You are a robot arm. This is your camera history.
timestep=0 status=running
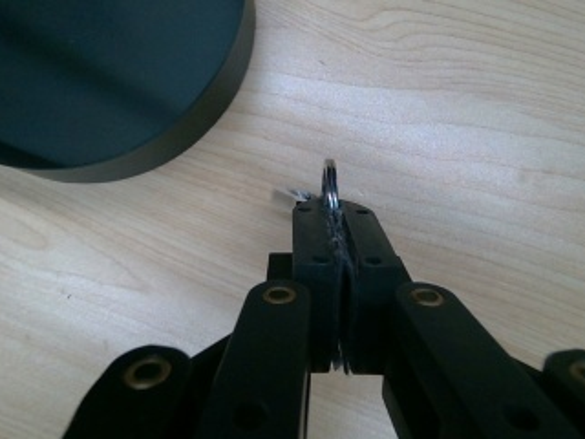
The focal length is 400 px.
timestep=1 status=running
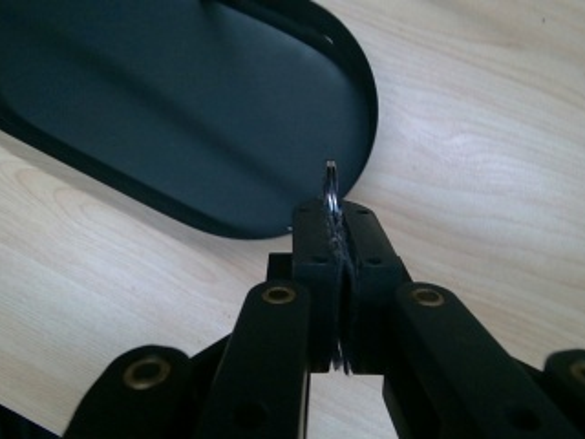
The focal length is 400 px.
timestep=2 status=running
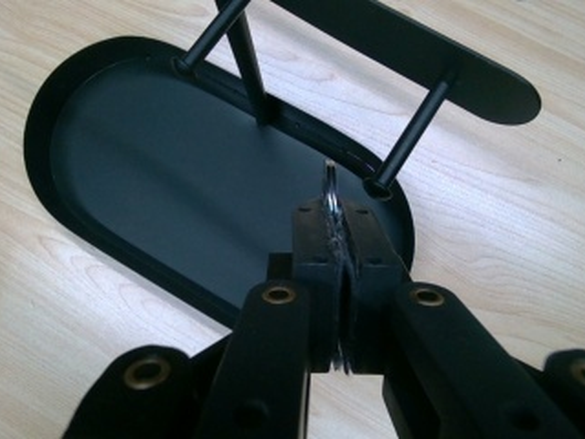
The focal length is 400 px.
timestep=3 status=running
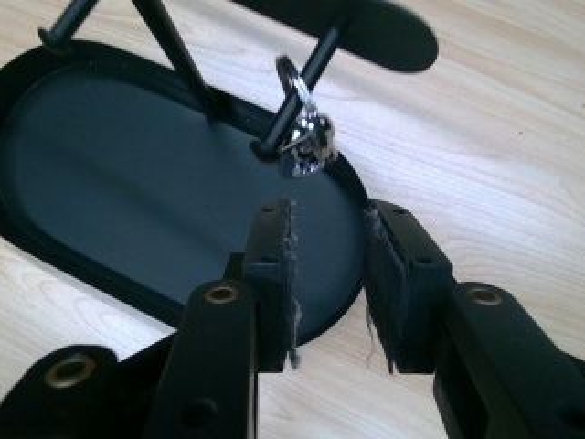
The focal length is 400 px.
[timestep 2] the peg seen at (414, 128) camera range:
0.109 m
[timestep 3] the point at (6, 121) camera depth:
0.309 m
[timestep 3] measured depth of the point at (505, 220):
0.281 m
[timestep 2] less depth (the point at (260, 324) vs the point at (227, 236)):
the point at (260, 324)
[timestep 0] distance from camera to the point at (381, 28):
0.183 m
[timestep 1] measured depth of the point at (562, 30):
0.261 m
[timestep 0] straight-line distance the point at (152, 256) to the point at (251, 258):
0.044 m
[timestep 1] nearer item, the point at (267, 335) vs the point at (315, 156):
the point at (267, 335)
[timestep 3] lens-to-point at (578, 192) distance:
0.281 m
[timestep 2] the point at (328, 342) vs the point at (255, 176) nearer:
the point at (328, 342)
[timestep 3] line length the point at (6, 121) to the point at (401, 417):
0.365 m
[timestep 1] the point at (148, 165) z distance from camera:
0.265 m
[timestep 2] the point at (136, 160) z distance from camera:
0.314 m
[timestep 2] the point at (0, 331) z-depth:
0.305 m
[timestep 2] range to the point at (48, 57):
0.331 m
